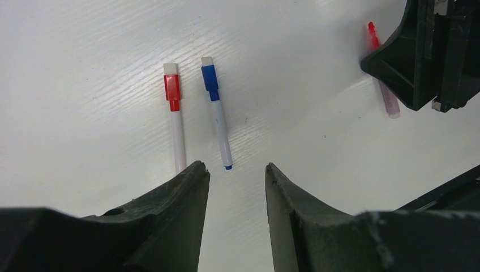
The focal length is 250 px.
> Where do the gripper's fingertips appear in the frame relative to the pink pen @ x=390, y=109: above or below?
Below.
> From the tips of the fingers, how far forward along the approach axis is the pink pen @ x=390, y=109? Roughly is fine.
5 in.
